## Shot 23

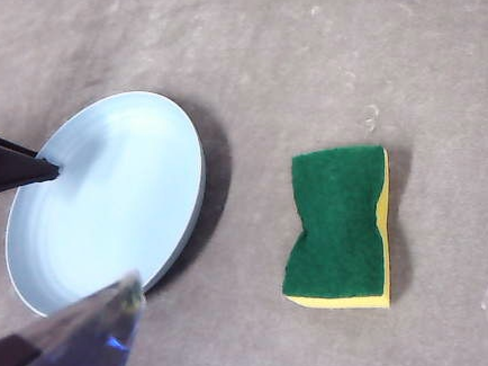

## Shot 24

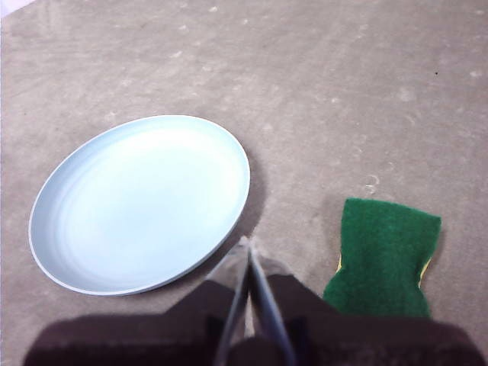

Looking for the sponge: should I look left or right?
right
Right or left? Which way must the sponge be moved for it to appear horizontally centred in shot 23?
left
